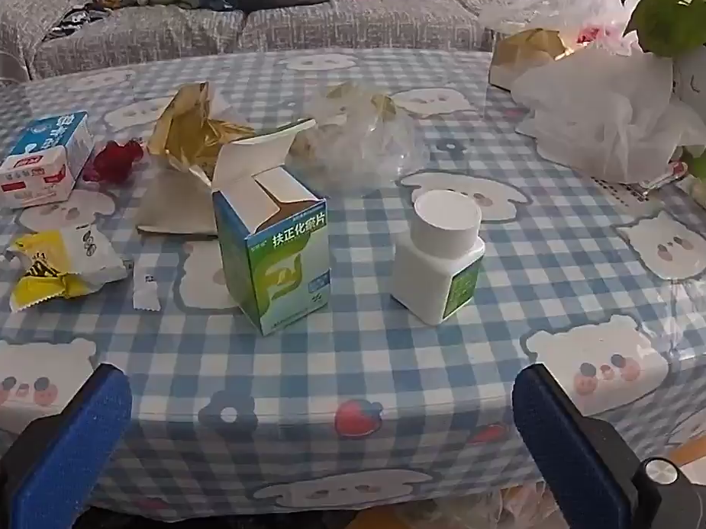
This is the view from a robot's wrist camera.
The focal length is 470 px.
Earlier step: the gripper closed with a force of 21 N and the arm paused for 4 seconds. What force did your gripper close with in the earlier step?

My gripper closed with a force of 21 N.

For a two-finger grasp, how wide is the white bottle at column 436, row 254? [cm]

5

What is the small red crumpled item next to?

It is next to the blue, white and red box on the left side of the table.

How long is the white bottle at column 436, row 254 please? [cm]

8

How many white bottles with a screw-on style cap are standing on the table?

Just one.

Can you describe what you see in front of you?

I see a table with a blue-and-white checked cloth printed with cartoon animals, holding an open green medicine box, a white bottle, another small box, and assorted wrappers and plastic bags.

